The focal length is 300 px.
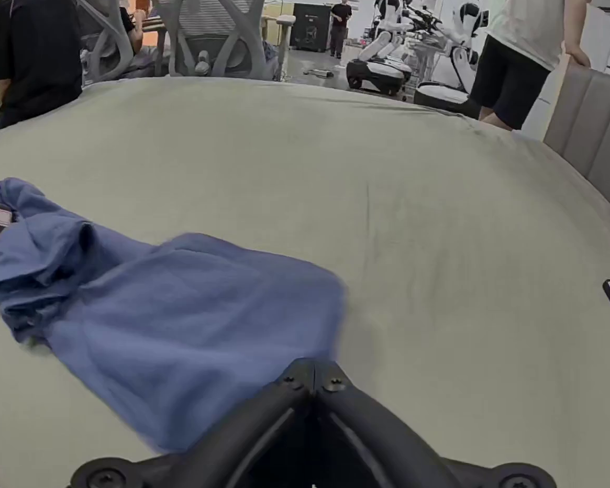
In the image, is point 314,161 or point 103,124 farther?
point 103,124

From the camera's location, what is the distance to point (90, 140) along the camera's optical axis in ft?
1.622

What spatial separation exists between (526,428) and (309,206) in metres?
0.327

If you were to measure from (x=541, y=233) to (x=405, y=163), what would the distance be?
26.5cm

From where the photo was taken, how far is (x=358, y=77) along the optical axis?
10.336 feet

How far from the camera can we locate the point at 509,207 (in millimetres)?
422

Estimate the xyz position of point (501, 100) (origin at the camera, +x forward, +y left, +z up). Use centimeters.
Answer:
(109.2, -92.5, 67.1)

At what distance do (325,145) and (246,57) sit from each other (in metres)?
0.875

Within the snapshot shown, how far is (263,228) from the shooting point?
1.063ft

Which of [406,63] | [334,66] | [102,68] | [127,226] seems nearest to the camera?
[127,226]

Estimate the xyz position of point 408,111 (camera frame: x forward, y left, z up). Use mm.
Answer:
(824, -319, 410)

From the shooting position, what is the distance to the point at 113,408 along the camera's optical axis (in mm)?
151

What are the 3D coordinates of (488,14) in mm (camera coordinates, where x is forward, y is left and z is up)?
(1843, -1679, 2112)

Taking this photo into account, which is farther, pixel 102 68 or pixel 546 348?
pixel 102 68

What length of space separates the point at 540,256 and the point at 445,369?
258mm

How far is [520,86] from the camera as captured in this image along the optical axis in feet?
3.232

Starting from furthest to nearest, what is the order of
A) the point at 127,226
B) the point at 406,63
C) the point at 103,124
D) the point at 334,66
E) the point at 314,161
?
the point at 334,66 → the point at 406,63 → the point at 103,124 → the point at 314,161 → the point at 127,226

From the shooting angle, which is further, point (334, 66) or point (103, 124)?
point (334, 66)

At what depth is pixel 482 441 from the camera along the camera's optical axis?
16.0cm

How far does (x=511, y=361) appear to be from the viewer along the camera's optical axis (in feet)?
0.693

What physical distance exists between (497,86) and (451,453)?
1.589 meters

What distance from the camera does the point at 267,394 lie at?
82 millimetres

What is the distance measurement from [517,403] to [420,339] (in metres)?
0.104
